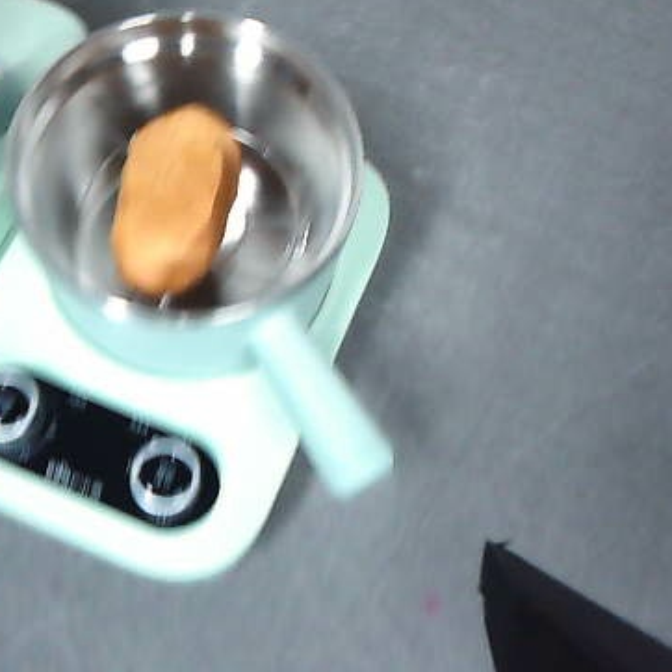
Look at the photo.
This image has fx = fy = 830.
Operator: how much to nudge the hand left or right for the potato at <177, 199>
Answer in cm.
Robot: For the potato at <177, 199>: 2.2 centimeters left.
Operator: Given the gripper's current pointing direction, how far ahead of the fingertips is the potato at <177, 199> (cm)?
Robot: It's 26.1 centimeters.
